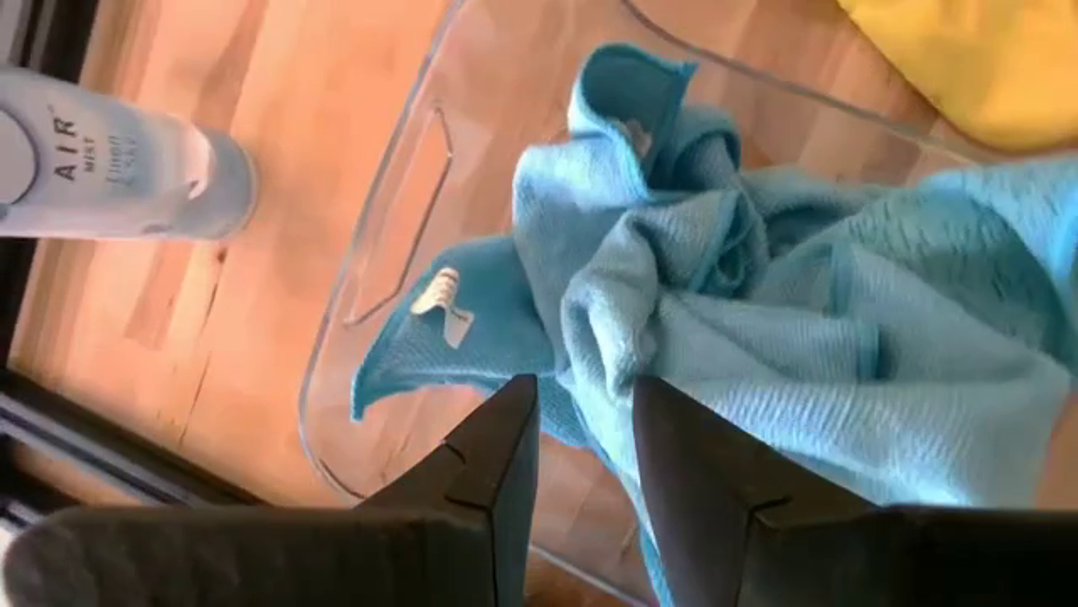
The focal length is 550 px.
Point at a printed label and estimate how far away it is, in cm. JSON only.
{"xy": [440, 294], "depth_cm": 18.9}
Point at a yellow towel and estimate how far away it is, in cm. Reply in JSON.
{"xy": [982, 51], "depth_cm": 21.1}
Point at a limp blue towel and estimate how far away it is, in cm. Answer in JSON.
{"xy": [851, 312], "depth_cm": 15.4}
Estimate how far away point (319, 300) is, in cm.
28.2
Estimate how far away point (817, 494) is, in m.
0.061
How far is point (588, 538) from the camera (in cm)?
26.7
